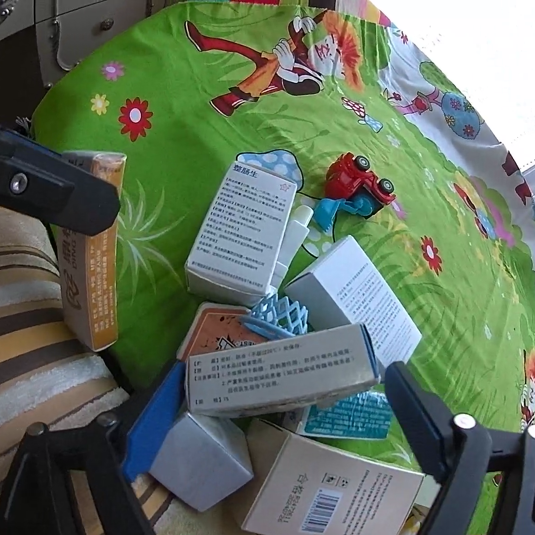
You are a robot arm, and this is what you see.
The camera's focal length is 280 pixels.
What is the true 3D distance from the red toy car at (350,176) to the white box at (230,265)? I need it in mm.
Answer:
125 millimeters.
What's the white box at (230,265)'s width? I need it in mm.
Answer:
39 millimeters.
